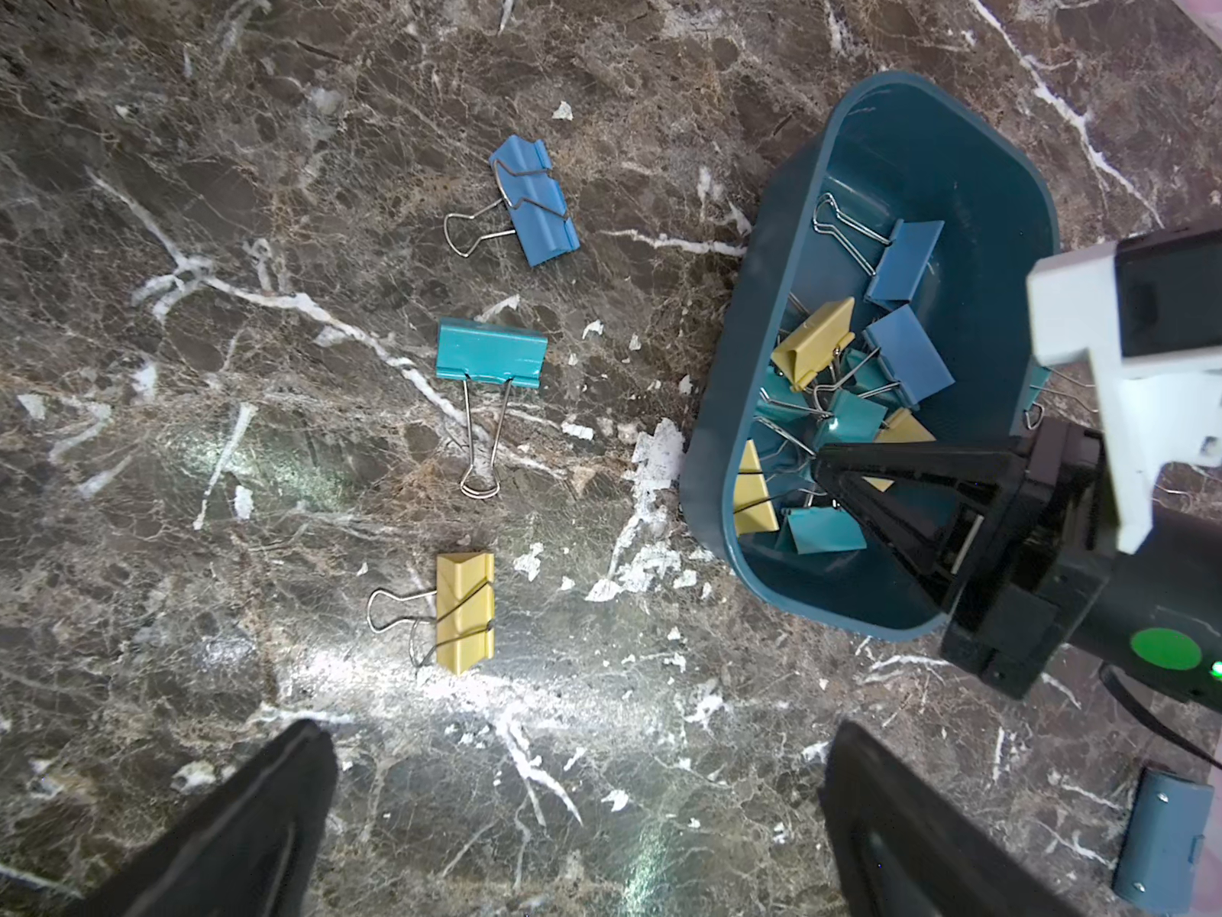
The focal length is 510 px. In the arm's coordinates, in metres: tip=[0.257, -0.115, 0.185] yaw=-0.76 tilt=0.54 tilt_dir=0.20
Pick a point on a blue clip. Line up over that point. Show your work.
Blue clip: pixel (904, 351)
Where the gripper would land: (466, 563)
Offset right in the image ≈ 0.249 m
Offset up in the image ≈ 0.100 m
Image right, in the arm's axes = (cos(yaw), sin(yaw)) = (cos(-0.76), sin(-0.76)) = (0.725, -0.689)
Image up, in the arm's axes = (-sin(yaw), cos(yaw)) = (0.689, 0.725)
Move = offset right × image right + offset up × image up = 0.249 × (0.725, -0.689) + 0.100 × (0.689, 0.725) = (0.249, -0.099) m
Goal = tip + move = (0.257, -0.115) + (0.249, -0.099) = (0.506, -0.214) m
Length of the move = √(0.249² + (-0.099)²) = 0.268 m
Lined up already (within 0.02 m)? 0.268 ≥ 0.02, so no
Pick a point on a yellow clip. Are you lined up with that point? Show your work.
Yellow clip: pixel (807, 351)
Where the gripper would land: (466, 563)
Offset right in the image ≈ 0.184 m
Offset up in the image ≈ 0.098 m
Image right, in the arm's axes = (cos(yaw), sin(yaw)) = (cos(-0.76), sin(-0.76)) = (0.725, -0.689)
Image up, in the arm's axes = (-sin(yaw), cos(yaw)) = (0.689, 0.725)
Move = offset right × image right + offset up × image up = 0.184 × (0.725, -0.689) + 0.098 × (0.689, 0.725) = (0.201, -0.056) m
Goal = tip + move = (0.257, -0.115) + (0.201, -0.056) = (0.458, -0.171) m
Length of the move = √(0.201² + (-0.056)²) = 0.209 m
Lined up (within 0.02 m)? 0.209 ≥ 0.02, so no
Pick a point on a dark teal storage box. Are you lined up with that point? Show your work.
Dark teal storage box: pixel (909, 157)
Where the gripper would land: (466, 563)
Offset right in the image ≈ 0.238 m
Offset up in the image ≈ 0.197 m
Image right, in the arm's axes = (cos(yaw), sin(yaw)) = (cos(-0.76), sin(-0.76)) = (0.725, -0.689)
Image up, in the arm's axes = (-sin(yaw), cos(yaw)) = (0.689, 0.725)
Move = offset right × image right + offset up × image up = 0.238 × (0.725, -0.689) + 0.197 × (0.689, 0.725) = (0.308, -0.021) m
Goal = tip + move = (0.257, -0.115) + (0.308, -0.021) = (0.565, -0.136) m
Length of the move = √(0.308² + (-0.021)²) = 0.309 m
Lined up (within 0.02 m)? 0.309 ≥ 0.02, so no
